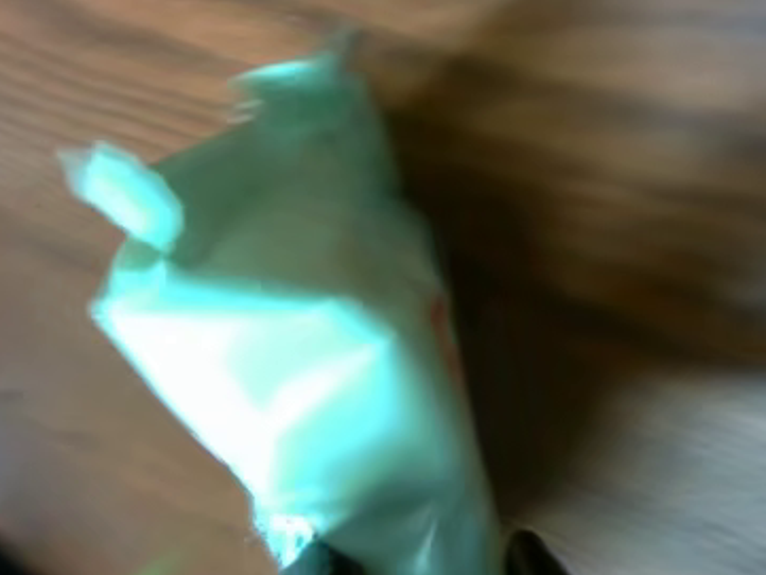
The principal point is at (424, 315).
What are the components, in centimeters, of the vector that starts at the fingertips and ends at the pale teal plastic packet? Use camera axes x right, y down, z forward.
[-1.8, -3.5, -1.3]

